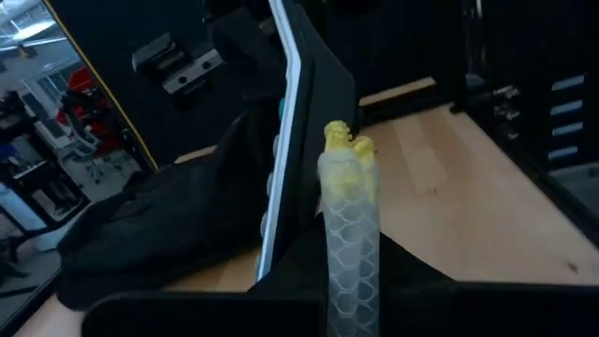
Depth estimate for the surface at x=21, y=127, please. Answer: about 10 feet
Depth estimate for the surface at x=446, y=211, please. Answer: about 1 foot
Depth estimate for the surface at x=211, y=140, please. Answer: about 5 feet
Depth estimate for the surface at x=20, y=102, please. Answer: about 9 feet
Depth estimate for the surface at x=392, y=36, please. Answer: about 2 feet
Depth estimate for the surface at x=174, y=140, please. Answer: about 5 feet
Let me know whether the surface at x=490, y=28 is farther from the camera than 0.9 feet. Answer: yes
